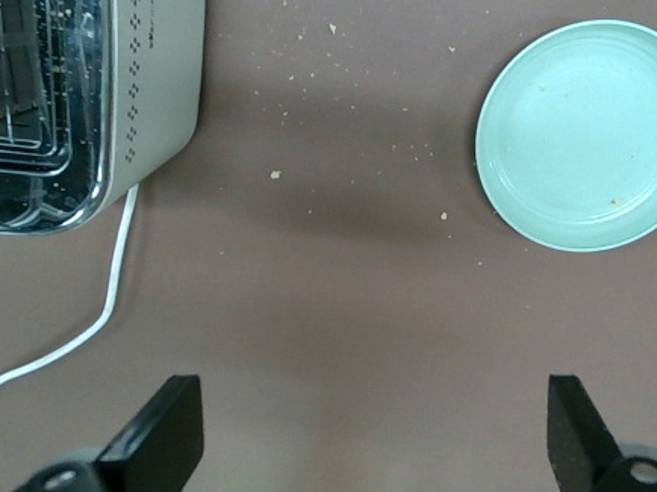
Question: For someone looking through this camera's viewfinder, is the blue plate at pixel (595, 120) on their right or left?
Answer: Right

Question: If the blue plate at pixel (595, 120) slid sideways at a constant speed, which way, left or right, would get it out of the photo later?
Answer: Left

